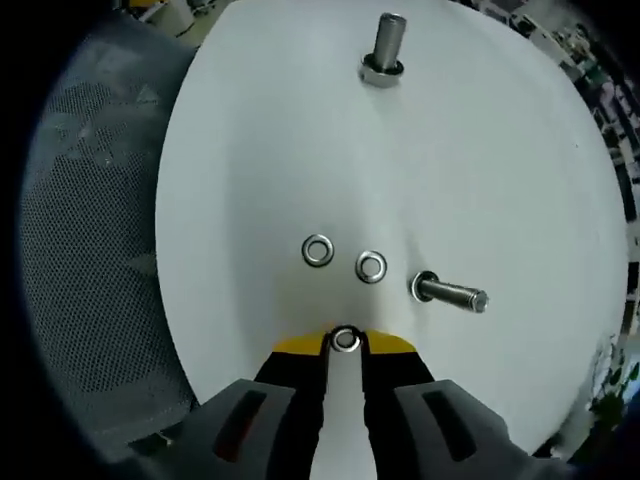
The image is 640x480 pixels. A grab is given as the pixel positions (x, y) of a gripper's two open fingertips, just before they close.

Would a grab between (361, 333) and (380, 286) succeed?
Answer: No

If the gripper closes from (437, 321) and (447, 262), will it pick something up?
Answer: Yes

